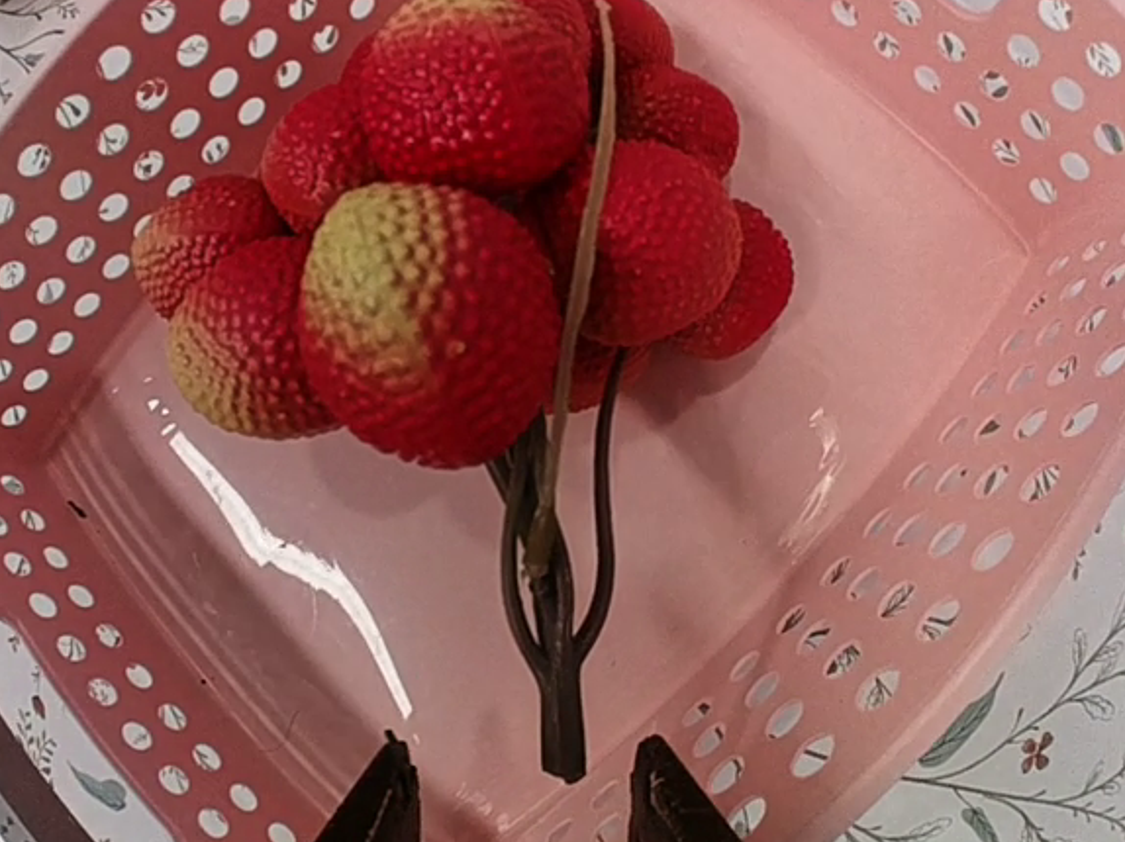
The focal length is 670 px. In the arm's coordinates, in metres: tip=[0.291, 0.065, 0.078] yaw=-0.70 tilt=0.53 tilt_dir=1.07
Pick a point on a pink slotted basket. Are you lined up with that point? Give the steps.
Pink slotted basket: at (855, 506)
Where the gripper would land: (523, 759)
Offset right in the picture ≈ 0.079 m
Offset up in the picture ≈ 0.034 m
Picture right, in the arm's axes = (cos(yaw), sin(yaw)) = (cos(-0.70), sin(-0.70)) = (0.765, -0.644)
Picture up, in the arm's axes = (-sin(yaw), cos(yaw)) = (0.644, 0.765)
Move = offset right × picture right + offset up × picture up = 0.079 × (0.765, -0.644) + 0.034 × (0.644, 0.765) = (0.082, -0.025) m
Goal = tip + move = (0.291, 0.065) + (0.082, -0.025) = (0.373, 0.040) m
Length of the move = √(0.082² + (-0.025)²) = 0.086 m
Lined up (within 0.02 m)? 0.086 ≥ 0.02, so no
